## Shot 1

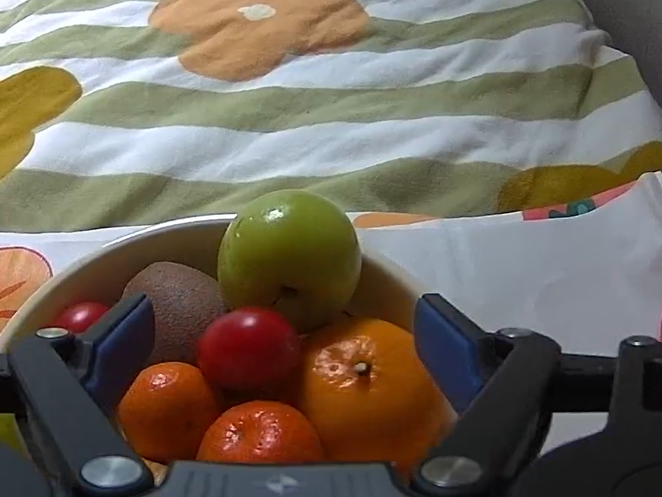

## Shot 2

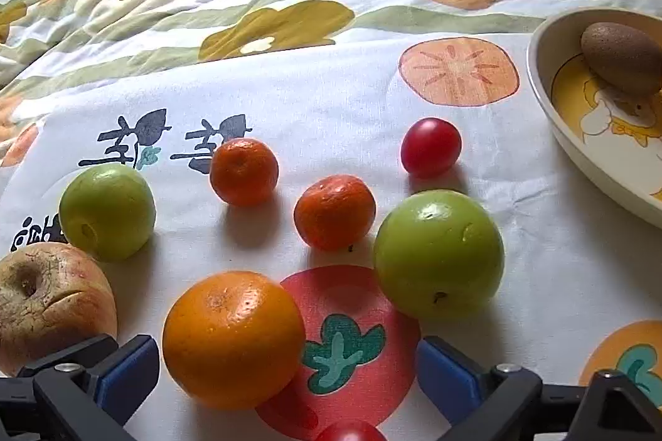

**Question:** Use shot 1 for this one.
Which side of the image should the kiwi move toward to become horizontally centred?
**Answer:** right

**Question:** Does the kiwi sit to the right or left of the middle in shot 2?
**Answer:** right

